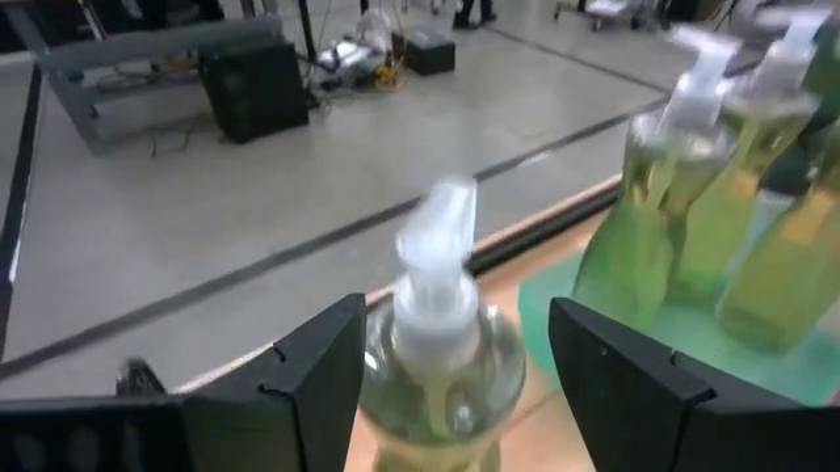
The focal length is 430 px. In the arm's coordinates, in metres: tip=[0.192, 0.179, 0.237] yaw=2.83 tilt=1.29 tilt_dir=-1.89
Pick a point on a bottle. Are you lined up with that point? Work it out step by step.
Bottle: at (440, 380)
Going straight down, the gripper lands at: (457, 370)
Offset right in the image ≈ -0.004 m
Offset up in the image ≈ 0.001 m
Image right, in the arm's axes = (cos(yaw), sin(yaw)) = (cos(2.83), sin(2.83)) = (-0.952, 0.307)
Image up, in the arm's axes = (-sin(yaw), cos(yaw)) = (-0.307, -0.952)
Move = offset right · image right + offset up · image up = -0.004 · (-0.952, 0.307) + 0.001 · (-0.307, -0.952) = (0.004, -0.002) m
Goal = tip + move = (0.192, 0.179) + (0.004, -0.002) = (0.196, 0.177) m
Length of the move = √(0.004² + (-0.002)²) = 0.004 m
Lined up (within 0.02 m)? 0.004 < 0.02, so yes
